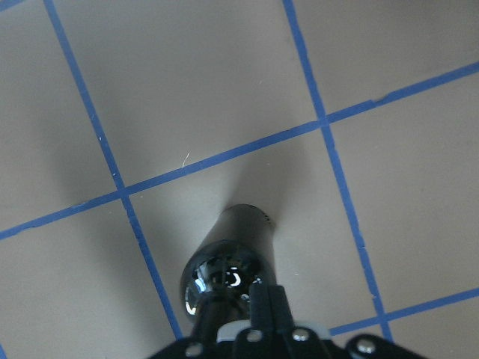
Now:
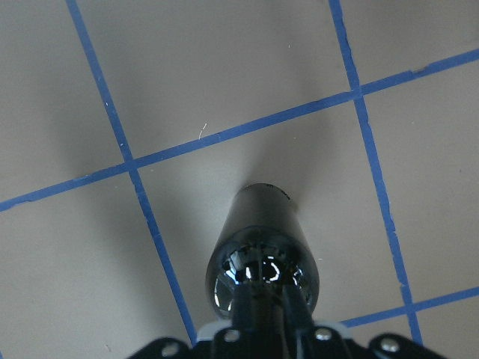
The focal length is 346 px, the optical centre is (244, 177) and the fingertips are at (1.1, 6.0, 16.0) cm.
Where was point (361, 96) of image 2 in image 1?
[328, 124]
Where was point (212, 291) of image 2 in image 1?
[183, 298]
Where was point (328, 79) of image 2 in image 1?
[297, 110]
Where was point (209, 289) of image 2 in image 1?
[181, 297]
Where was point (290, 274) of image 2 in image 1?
[250, 282]
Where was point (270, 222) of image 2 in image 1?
[240, 237]
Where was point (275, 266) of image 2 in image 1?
[237, 275]
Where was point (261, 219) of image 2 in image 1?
[232, 235]
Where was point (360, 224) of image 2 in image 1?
[332, 241]
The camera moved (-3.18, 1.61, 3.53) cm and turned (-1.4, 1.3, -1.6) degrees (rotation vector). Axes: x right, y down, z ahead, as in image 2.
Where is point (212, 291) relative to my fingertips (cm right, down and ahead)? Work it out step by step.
Same point in image 1: (183, 298)
Lens distortion: small
With the camera's turn undone = (183, 298) rotated by (1.4, -1.3, 1.6) degrees = (172, 287)
Shift in x = 172 − 212 = -40 px
Pixels from centre = 172 − 244 = -72 px
Depth = (focal length × move right − pixels from centre × move ahead) / shift = (346 × (-3.18) − (-72) × 3.53) / (-40) = (-1100.28 − (-254.16)) / (-40) = -846.12 / (-40) = 21.2 cm
Right of the camera = (x − centre x) × depth / focal length = (212 − 244) × 21.2 / 346 = -2.0 cm
Down from the camera = (y − centre y) × depth / focal length = (291 − 177) × 21.2 / 346 = 7.0 cm
From the fingertips = (right, down, depth) − fingertips = (-2.0, 7.0, 21.2) − (1.1, 6.0, 16.0) = (-3.1, 1.0, 5.2) cm
Between the fingers? no
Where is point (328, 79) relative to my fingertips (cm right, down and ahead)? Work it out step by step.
Same point in image 1: (297, 110)
Lens distortion: small
With the camera's turn undone = (297, 110) rotated by (1.4, -1.3, 1.6) degrees = (291, 103)
Shift in x = 291 − 328 = -37 px
Pixels from centre = 291 − 244 = 47 px
Depth = (focal length × move right − pixels from centre × move ahead) / shift = (346 × (-3.18) − 47 × 3.53) / (-37) = (-1100.28 − 165.91) / (-37) = -1266.19 / (-37) = 34.2 cm
Right of the camera = (x − centre x) × depth / focal length = (328 − 244) × 34.2 / 346 = 8.3 cm
Down from the camera = (y − centre y) × depth / focal length = (79 − 177) × 34.2 / 346 = -9.7 cm
From the fingertips = (right, down, depth) − fingertips = (8.3, -9.7, 34.2) − (1.1, 6.0, 16.0) = (7.2, -15.7, 18.2) cm
Between the fingers? no
